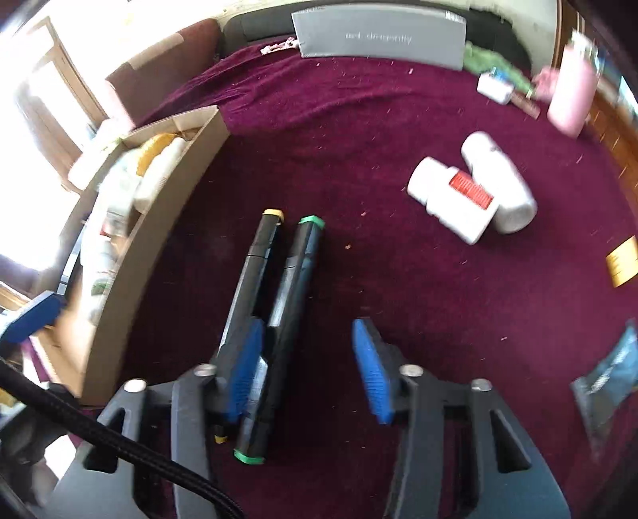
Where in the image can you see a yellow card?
[624, 259]

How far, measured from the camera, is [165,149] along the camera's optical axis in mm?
207

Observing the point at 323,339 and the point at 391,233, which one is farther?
the point at 391,233

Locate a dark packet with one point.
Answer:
(610,375)

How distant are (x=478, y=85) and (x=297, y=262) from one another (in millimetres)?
372

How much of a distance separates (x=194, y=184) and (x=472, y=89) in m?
0.369

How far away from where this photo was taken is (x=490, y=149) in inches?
5.16

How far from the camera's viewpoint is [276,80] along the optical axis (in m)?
0.284

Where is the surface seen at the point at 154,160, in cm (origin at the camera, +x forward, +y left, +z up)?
(19.3, 14.9, 10.0)

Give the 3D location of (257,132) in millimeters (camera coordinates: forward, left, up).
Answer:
(226, 51, 134)

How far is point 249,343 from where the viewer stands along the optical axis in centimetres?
9.0

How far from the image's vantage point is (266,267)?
137mm

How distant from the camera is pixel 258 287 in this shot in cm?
12.8

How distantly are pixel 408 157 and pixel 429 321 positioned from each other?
0.424 ft

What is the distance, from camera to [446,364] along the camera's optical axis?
105mm

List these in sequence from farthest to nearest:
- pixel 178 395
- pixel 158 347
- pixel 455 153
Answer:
1. pixel 455 153
2. pixel 158 347
3. pixel 178 395

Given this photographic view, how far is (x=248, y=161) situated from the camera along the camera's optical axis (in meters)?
0.204

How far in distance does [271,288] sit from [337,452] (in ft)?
0.319

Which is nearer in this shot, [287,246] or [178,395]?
[178,395]
